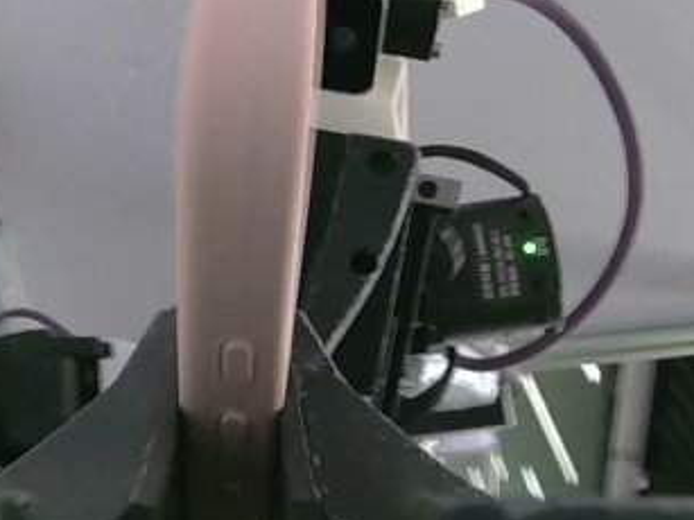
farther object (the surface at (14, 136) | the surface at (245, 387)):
surface at (14, 136)
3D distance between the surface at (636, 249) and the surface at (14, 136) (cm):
63.2
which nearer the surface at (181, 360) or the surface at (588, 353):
surface at (181, 360)
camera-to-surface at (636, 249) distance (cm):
94.9
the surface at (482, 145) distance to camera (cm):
85.9
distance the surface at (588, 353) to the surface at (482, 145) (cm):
29.0
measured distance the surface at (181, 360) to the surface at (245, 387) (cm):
0.9
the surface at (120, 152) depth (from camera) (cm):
81.9
